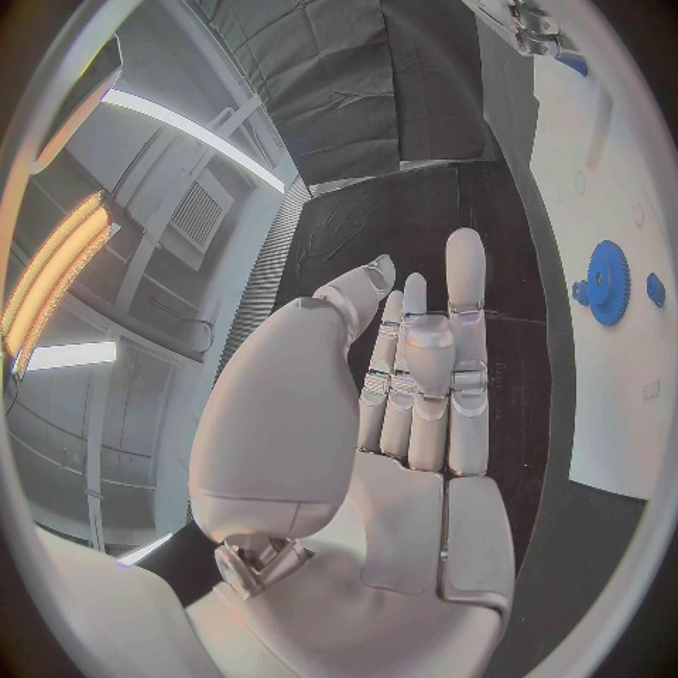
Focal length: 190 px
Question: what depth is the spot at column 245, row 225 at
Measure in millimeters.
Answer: 1710 millimeters

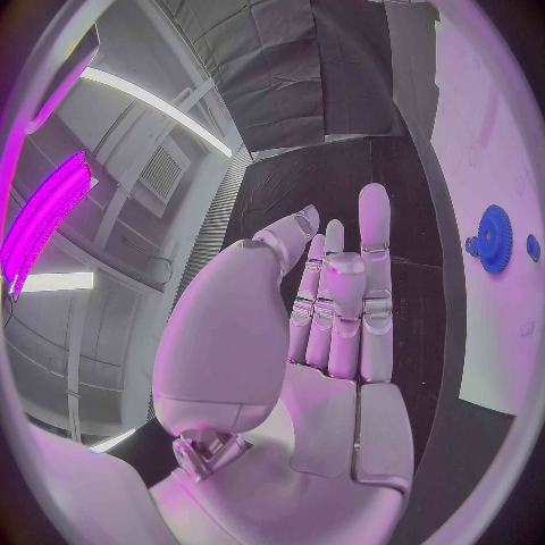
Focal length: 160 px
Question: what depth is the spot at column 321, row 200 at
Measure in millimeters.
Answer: 889 millimeters

